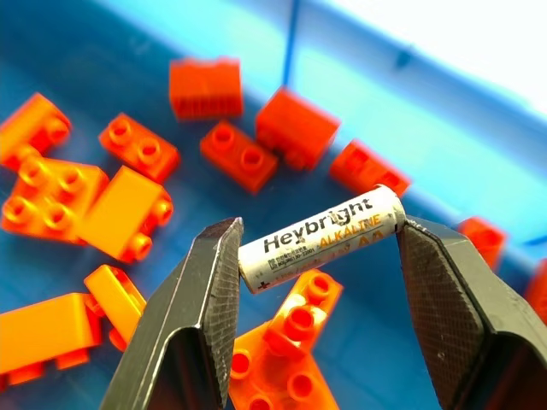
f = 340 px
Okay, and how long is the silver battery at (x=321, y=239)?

4.9 cm.

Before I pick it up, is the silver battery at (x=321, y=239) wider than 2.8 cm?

No.

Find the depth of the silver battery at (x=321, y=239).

9.3 cm.

